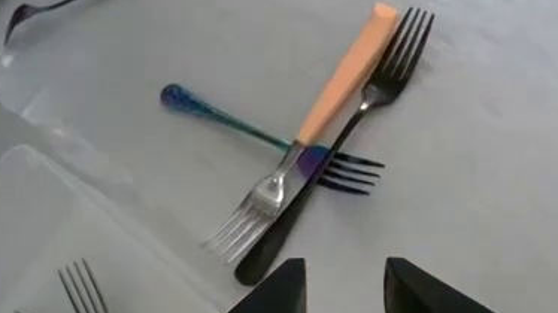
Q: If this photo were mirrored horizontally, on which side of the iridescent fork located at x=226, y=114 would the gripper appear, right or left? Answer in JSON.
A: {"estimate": "left"}
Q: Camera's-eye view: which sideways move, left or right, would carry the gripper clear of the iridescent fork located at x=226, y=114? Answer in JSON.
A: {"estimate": "right"}
